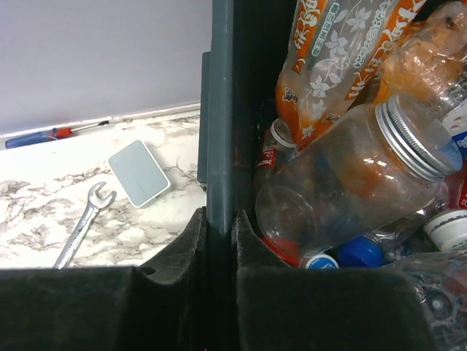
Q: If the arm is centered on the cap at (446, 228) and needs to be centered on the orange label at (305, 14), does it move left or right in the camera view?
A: left
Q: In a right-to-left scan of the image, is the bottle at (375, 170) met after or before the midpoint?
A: before
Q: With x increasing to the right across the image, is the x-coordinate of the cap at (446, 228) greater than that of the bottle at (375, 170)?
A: yes
